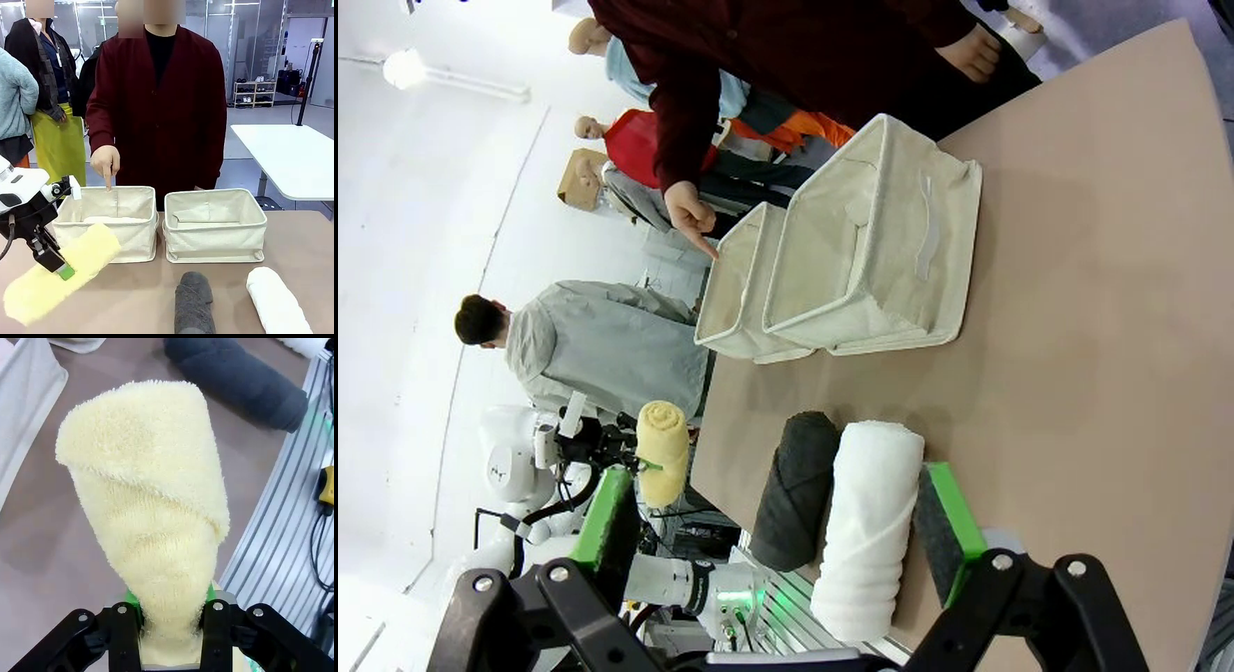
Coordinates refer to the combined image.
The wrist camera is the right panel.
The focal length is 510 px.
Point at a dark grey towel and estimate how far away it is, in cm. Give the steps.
Pixel: (786, 489)
Endpoints: (777, 571), (818, 411)
Apparent size = √((818 - 777)² + (571 - 411)²) = 165 px
Physical size ≈ 21.4 cm
Depth = focal length × physical size / apparent size = 510 × 21.4 / 165 = 66.1 cm
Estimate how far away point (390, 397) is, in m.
3.887
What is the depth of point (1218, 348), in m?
0.249
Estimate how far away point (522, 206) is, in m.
4.381
